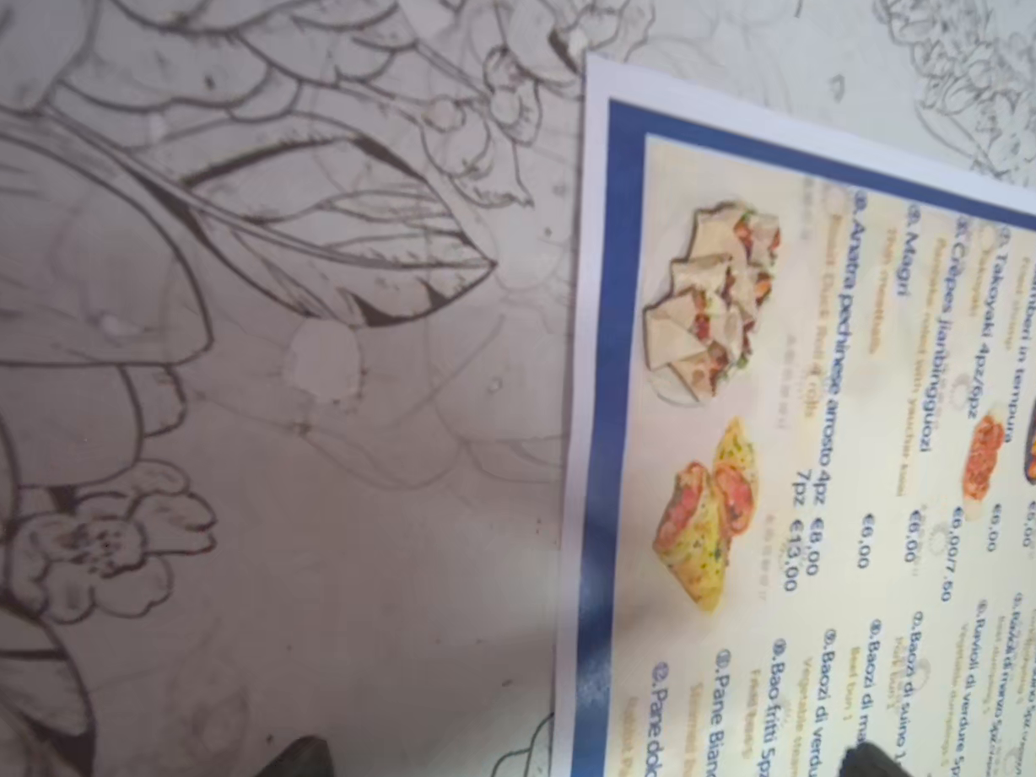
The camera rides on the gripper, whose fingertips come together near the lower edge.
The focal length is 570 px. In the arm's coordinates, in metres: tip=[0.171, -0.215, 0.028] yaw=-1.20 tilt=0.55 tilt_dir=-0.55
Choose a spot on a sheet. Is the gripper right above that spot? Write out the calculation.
Sheet: at (912, 380)
Spot straight below the gripper: (541, 702)
Error right in the image ≈ 0.103 m
Error up in the image ≈ 0.060 m
Image right, in the arm's axes = (cos(yaw), sin(yaw)) = (cos(-1.20), sin(-1.20)) = (0.362, -0.932)
Image up, in the arm's axes = (-sin(yaw), cos(yaw)) = (0.932, 0.362)
Move = error right * image right + error up * image up = 0.103 * (0.362, -0.932) + 0.060 * (0.932, 0.362) = (0.093, -0.074) m
Target = tip + move = (0.171, -0.215) + (0.093, -0.074) = (0.264, -0.289) m
Distance to move = sqrt(0.093^2 + (-0.074)^2) = 0.119 m
Lined up (within 0.02 m)? 0.119 >= 0.02, so no
